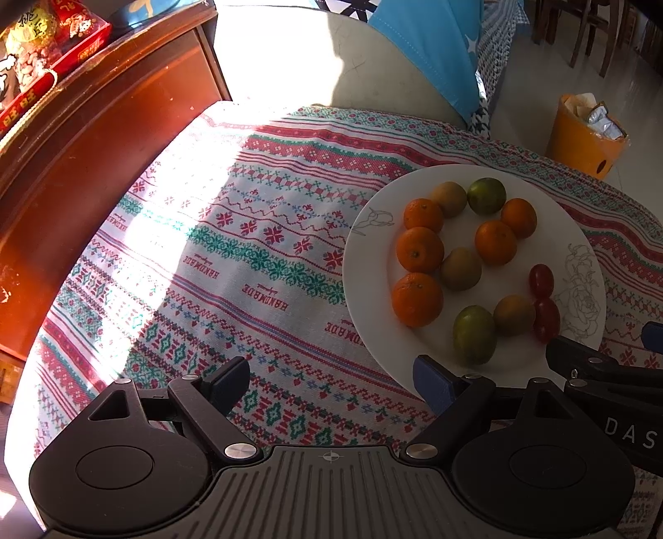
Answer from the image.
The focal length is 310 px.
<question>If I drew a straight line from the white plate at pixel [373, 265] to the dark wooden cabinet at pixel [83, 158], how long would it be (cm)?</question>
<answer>My estimate is 30.7 cm.</answer>
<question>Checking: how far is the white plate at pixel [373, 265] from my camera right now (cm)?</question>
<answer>Roughly 21.1 cm.</answer>
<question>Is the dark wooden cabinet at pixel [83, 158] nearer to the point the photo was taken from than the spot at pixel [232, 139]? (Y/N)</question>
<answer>Y</answer>
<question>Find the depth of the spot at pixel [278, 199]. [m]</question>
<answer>Depth: 0.264 m.</answer>
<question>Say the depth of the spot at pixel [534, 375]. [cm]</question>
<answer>Maybe 16.1 cm.</answer>
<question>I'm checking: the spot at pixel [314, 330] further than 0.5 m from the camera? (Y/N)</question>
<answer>N</answer>
